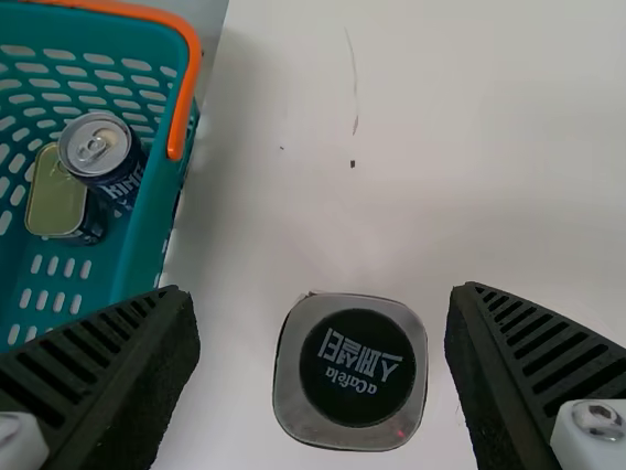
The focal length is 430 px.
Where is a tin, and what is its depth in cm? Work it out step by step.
Position in the image: (101, 151)
Edge pixels: (86, 184), (129, 128)
Size in pixels = √((129 − 86)² + (184 − 128)²) = 71 px
Actual size ≈ 5.3 cm
Distance = focal length × actual size / size in pixels = 430 × 5.3 / 71 = 32.1 cm
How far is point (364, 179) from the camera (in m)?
0.341
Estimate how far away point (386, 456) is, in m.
0.285
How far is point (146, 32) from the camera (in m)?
0.327
